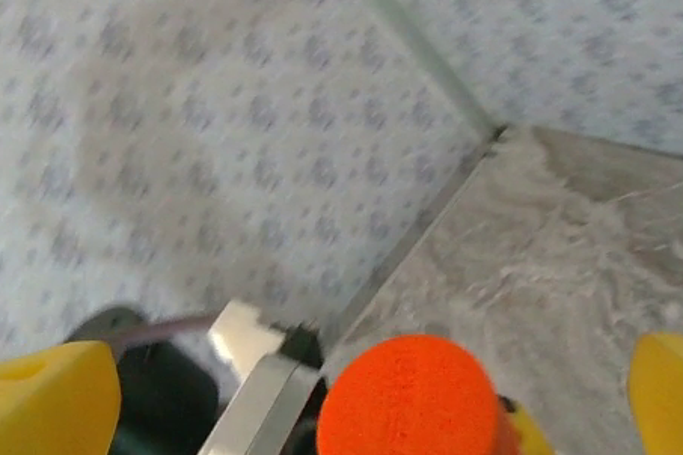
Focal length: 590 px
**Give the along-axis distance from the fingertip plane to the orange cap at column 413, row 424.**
0.036 meters forward.

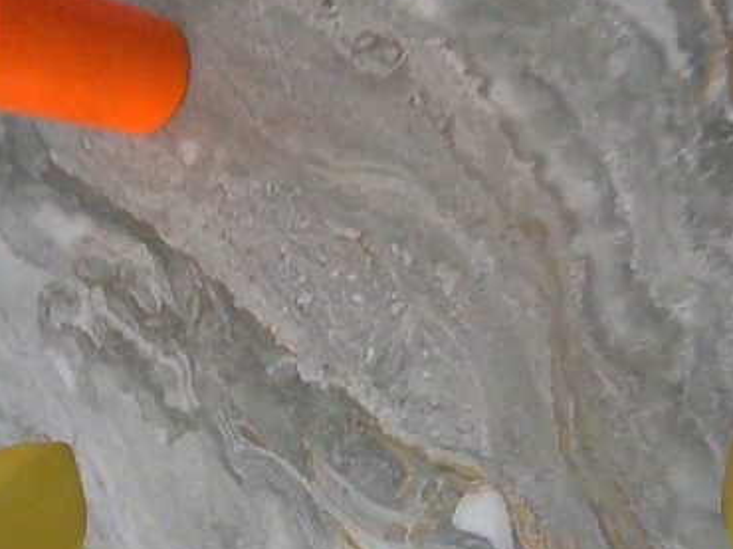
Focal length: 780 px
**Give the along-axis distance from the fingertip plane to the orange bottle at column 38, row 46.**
0.184 meters forward.

